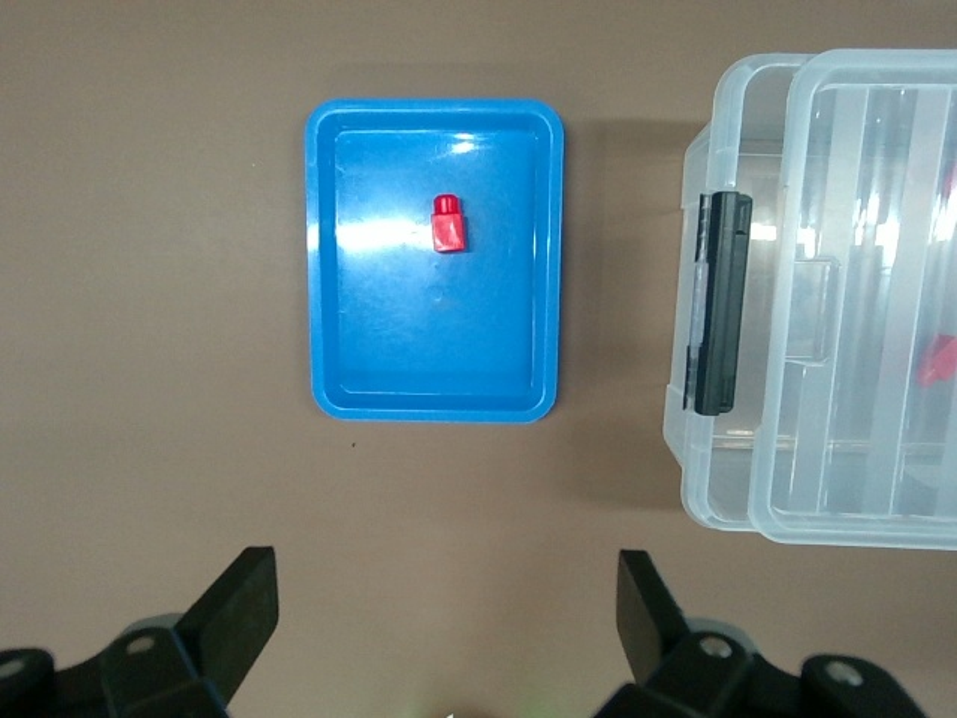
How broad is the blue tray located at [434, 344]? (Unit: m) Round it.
0.27 m
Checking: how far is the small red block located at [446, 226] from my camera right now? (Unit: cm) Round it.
59 cm
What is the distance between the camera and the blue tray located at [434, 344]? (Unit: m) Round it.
0.65 m
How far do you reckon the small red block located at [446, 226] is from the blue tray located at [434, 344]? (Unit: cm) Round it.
13 cm
